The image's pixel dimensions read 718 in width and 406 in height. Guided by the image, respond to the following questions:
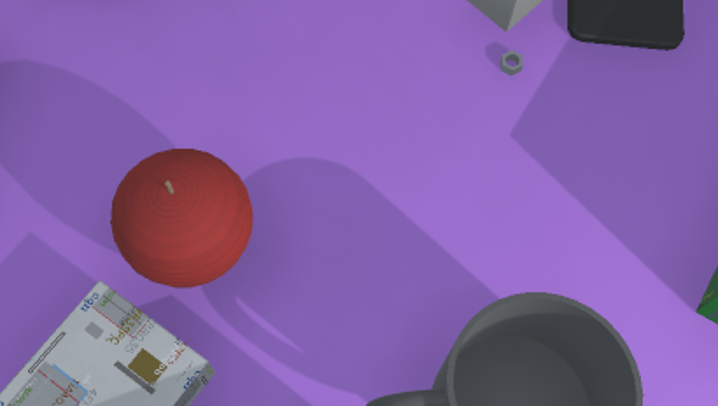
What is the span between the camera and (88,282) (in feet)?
1.530

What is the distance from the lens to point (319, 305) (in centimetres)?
46.5

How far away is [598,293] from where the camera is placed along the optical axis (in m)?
0.473

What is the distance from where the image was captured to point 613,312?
46.9cm

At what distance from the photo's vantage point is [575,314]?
0.398 meters
